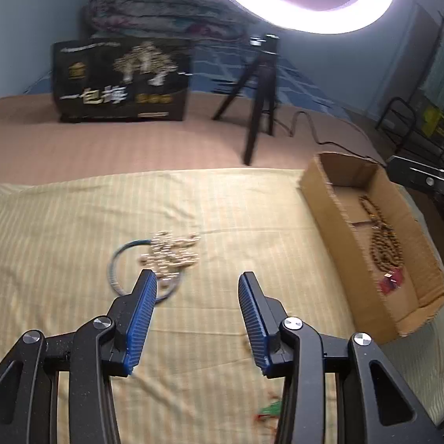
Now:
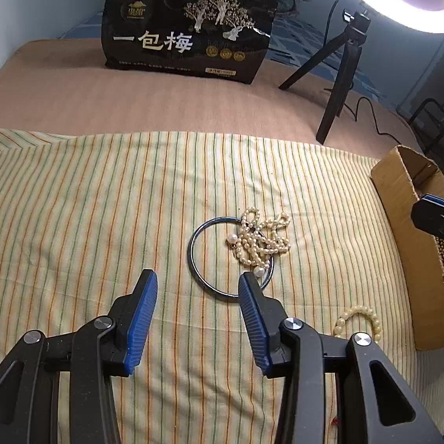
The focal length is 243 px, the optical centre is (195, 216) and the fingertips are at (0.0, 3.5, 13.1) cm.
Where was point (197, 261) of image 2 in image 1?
[116, 275]
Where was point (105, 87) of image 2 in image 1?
[58, 140]
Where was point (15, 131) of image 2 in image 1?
out of view
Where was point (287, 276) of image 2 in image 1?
[194, 285]
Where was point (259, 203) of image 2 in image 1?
[170, 226]
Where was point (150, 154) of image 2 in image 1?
[86, 195]
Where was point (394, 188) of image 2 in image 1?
[316, 194]
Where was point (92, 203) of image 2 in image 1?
[44, 236]
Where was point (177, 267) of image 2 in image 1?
[100, 280]
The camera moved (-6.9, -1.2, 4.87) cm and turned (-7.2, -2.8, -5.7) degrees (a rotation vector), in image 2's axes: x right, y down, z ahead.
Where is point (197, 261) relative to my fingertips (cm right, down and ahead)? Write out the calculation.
Same point in image 1: (116, 275)
Lens distortion: too large to triangulate
Depth by eye ≈ 17.4 cm
Right of the camera = (x − centre x) × depth ÷ focal length = (197 − 195) × 17.4 ÷ 243 = 0.1 cm
Down from the camera = (y − centre y) × depth ÷ focal length = (261 − 216) × 17.4 ÷ 243 = 3.2 cm
Offset = (right, down, depth) − fingertips = (0.1, 3.2, 17.4) − (0.0, 3.5, 13.1) = (0.1, -0.3, 4.3) cm
If I closed now, would that point be between the fingertips? no
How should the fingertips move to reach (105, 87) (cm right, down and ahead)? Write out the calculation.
Same point in image 1: (58, 140)
Lens distortion: too large to triangulate
Depth by eye ≈ 26.3 cm
Right of the camera ≈ -11.5 cm
Down from the camera ≈ -16.5 cm
Offset = (right, down, depth) − fingertips = (-11.5, -16.5, 26.3) − (0.0, 3.5, 13.1) = (-11.5, -20.0, 13.2) cm
If I closed now, would that point be between the fingertips? no
